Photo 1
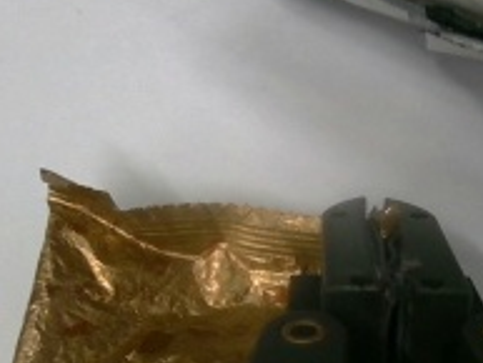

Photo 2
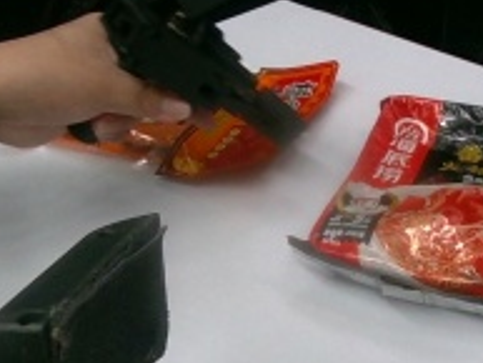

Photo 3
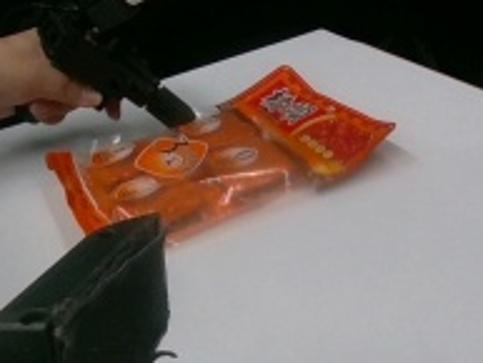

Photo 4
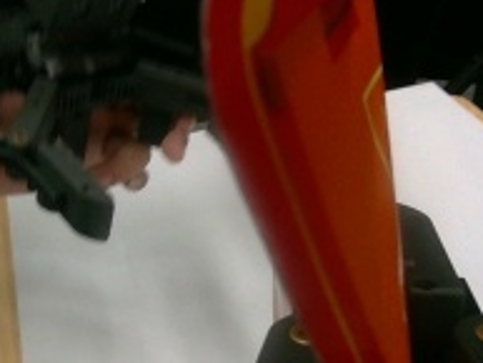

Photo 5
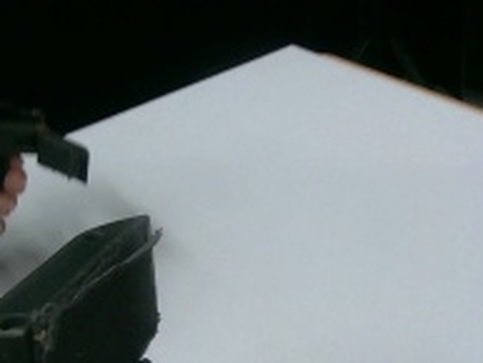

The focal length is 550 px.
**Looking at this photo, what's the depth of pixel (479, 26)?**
Around 58in.

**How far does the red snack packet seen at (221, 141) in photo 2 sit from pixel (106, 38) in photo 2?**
approx 5in

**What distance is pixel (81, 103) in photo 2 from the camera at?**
It's about 13in away.

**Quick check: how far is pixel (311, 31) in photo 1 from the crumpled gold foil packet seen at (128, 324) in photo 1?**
Around 3in, point to point.

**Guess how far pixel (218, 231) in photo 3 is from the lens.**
It's roughly 16in from the lens.

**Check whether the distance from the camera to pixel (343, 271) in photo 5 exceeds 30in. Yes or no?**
no

